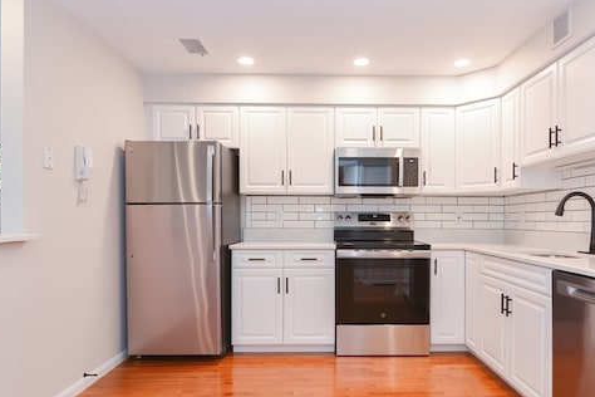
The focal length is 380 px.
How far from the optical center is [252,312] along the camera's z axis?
3.16 m

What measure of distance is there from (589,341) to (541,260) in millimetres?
494

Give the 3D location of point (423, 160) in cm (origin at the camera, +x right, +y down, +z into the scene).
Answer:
(116, -34, 346)

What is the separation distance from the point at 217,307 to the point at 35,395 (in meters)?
1.20

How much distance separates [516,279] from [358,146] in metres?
1.77

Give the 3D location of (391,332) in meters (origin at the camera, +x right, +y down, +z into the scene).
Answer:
(0.77, 1.09, 3.03)

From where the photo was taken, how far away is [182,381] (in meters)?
2.68

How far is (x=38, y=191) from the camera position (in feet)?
7.51

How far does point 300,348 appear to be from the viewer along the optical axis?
3.16m

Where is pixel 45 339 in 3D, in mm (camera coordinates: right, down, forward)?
(-1436, 816, 2264)

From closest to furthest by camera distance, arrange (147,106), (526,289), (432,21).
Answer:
(526,289)
(432,21)
(147,106)

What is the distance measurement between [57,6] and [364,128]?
2347mm

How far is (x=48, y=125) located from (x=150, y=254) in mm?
1141

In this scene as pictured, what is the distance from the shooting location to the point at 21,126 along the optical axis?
220cm

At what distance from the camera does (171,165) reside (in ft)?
10.1

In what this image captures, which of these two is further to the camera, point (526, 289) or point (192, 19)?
point (192, 19)

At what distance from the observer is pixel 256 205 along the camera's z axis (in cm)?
378

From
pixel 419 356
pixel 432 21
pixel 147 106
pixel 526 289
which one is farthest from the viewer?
pixel 147 106

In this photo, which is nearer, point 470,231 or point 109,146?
point 109,146

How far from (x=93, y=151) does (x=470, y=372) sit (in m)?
3.14

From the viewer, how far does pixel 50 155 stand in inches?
94.6

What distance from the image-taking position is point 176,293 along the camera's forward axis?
3052 mm

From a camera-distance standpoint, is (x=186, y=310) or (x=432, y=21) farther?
(x=186, y=310)
